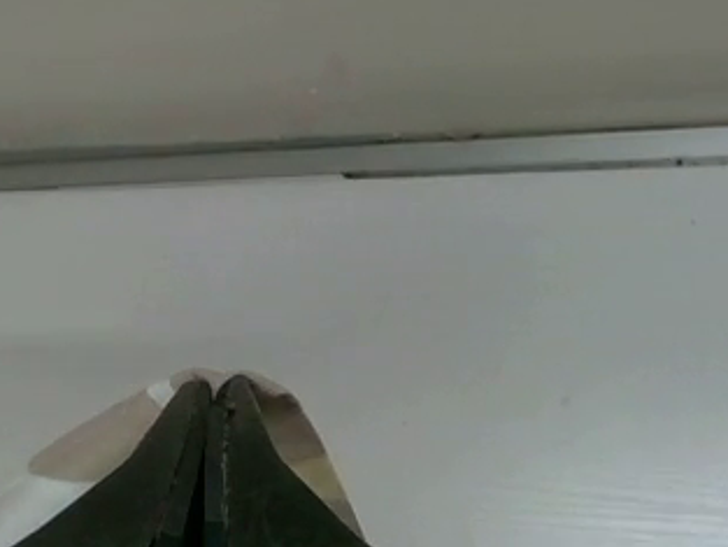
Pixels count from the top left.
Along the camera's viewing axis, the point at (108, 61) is 58.5 centimetres out.
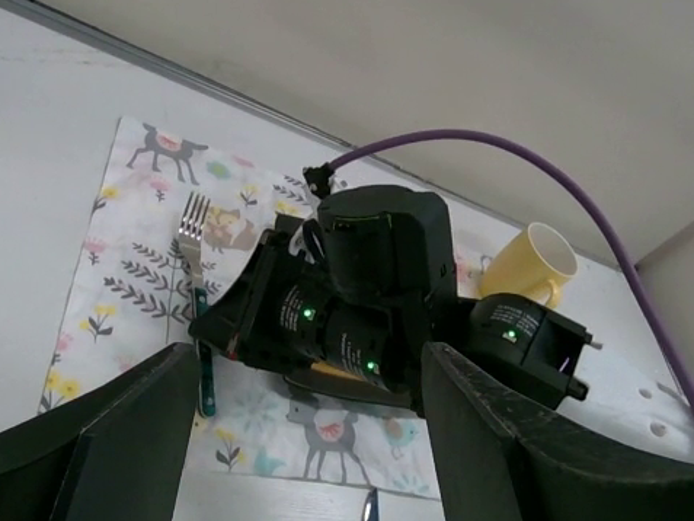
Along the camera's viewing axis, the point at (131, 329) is 44.5 centimetres out.
